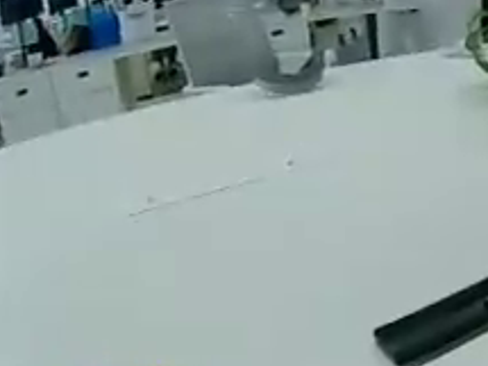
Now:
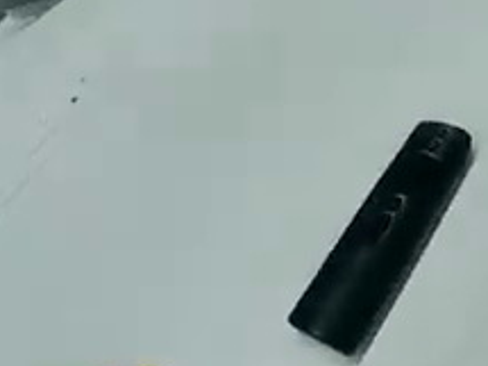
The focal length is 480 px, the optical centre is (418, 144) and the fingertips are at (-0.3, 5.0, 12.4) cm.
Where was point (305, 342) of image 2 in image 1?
[375, 350]
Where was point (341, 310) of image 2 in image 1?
[413, 338]
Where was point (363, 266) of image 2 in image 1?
[442, 323]
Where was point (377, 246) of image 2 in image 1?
[457, 316]
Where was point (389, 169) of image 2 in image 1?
out of view
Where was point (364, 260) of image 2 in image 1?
[444, 320]
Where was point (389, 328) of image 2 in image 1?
[442, 362]
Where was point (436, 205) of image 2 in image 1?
out of view
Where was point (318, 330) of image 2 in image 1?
[391, 343]
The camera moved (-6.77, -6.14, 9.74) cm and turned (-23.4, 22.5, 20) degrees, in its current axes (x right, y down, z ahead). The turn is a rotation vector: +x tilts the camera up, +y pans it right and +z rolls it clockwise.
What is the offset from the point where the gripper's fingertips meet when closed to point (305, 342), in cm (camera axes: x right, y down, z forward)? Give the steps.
In image 1: (375, 350)
Lens distortion: large, but it has little effect on this depth
Corrected for the turn = (375, 350) rotated by (23.4, -22.5, -20) degrees = (226, 188)
Parallax in y = 188 − 342 = -154 px
Pixels from centre = 188 − 144 = 44 px
Depth = (focal length × move down − pixels from centre × move ahead) ÷ parallax = (480 × (-6.14) − 44 × 9.74) ÷ (-154) = (-2947.2 − 428.56) ÷ (-154) = -3375.76 ÷ (-154) = 21.9 cm
Right of the camera ≈ -5.6 cm
Down from the camera ≈ 9.8 cm
From the fingertips = (right, down, depth) − fingertips = (-5.6, 9.8, 21.9) − (-0.3, 5.0, 12.4) = (-5.3, 4.8, 9.5) cm
If I closed now, would that point be between the fingertips? no
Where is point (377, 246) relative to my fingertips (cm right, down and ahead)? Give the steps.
In image 1: (457, 316)
Lens distortion: small
Corrected for the turn = (457, 316) rotated by (23.4, -22.5, -20) degrees = (290, 127)
Parallax in y = 127 − 246 = -119 px
Pixels from centre = 127 − 144 = -17 px
Depth = (focal length × move down − pixels from centre × move ahead) ÷ parallax = (480 × (-6.14) − (-17) × 9.74) ÷ (-119) = (-2947.2 − (-165.58)) ÷ (-119) = -2781.62 ÷ (-119) = 23.4 cm
Right of the camera = (x − centre x) × depth ÷ focal length = (377 − 418) × 23.4 ÷ 480 = -2.0 cm
Down from the camera = (y − centre y) × depth ÷ focal length = (246 − 144) × 23.4 ÷ 480 = 5.0 cm
From the fingertips = (right, down, depth) − fingertips = (-2.0, 5.0, 23.4) − (-0.3, 5.0, 12.4) = (-1.7, 0.0, 11.0) cm
If I closed now, would that point be between the fingertips? no
